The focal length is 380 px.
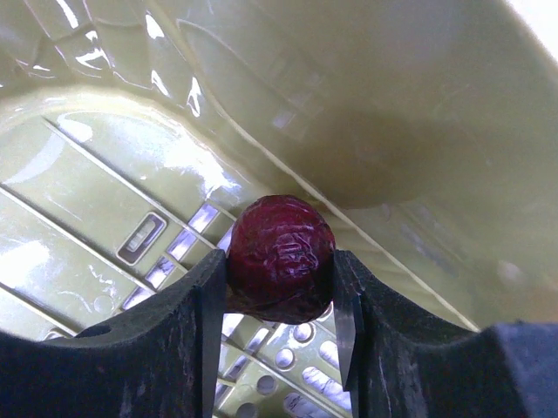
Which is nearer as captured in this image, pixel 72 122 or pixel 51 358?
pixel 51 358

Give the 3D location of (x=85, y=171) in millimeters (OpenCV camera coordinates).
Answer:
(-84, -16, 168)

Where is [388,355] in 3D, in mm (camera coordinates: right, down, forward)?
(12, 17, 42)

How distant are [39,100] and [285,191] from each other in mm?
110

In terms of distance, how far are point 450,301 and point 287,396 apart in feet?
0.313

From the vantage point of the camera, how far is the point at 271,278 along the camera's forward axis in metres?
0.133

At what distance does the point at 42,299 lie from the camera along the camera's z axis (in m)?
0.164

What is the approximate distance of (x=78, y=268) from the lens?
168mm

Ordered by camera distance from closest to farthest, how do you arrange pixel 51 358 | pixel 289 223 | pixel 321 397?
1. pixel 51 358
2. pixel 289 223
3. pixel 321 397

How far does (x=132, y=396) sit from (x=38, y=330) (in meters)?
0.141

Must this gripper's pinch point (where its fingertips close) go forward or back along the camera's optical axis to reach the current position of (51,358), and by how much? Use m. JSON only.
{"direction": "back", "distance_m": 0.114}

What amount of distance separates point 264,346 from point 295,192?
0.257 feet

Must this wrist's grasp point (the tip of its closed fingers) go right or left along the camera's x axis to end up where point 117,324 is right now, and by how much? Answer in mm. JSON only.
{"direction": "left", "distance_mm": 34}

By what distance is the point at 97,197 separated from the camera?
0.169 m

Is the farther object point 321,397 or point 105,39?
point 321,397

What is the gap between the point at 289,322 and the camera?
14.4cm

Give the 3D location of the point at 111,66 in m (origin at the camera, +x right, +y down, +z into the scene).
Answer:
(-0.070, -0.059, 0.160)

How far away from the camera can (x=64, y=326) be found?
166mm

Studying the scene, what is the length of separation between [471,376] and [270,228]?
11.0cm

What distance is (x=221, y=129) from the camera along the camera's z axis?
0.566 ft

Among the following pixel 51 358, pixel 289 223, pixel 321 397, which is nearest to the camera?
pixel 51 358

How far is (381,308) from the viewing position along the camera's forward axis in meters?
0.086

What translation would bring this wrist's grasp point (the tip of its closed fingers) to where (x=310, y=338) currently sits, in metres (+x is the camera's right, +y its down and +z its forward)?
(0.015, 0.048, 0.045)

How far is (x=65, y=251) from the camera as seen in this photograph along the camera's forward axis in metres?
0.166

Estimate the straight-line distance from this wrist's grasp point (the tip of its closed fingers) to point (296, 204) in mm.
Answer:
22

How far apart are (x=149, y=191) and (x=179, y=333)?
0.378 ft
